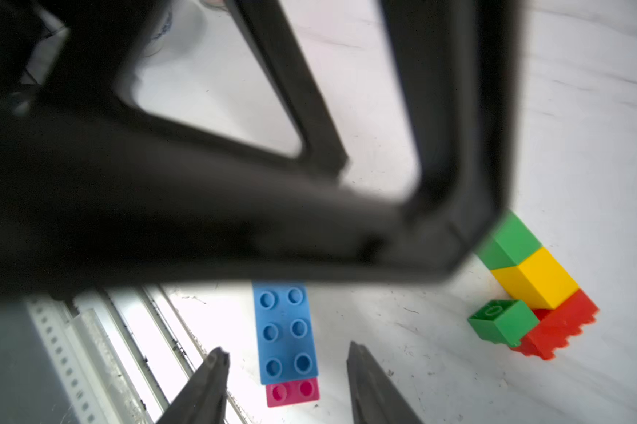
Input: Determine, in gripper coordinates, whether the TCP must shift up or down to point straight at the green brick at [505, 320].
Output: Down.
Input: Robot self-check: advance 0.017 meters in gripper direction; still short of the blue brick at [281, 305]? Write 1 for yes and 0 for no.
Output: 1
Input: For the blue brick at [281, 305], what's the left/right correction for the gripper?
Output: 0.004 meters left.
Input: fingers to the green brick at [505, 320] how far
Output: 0.204 meters.
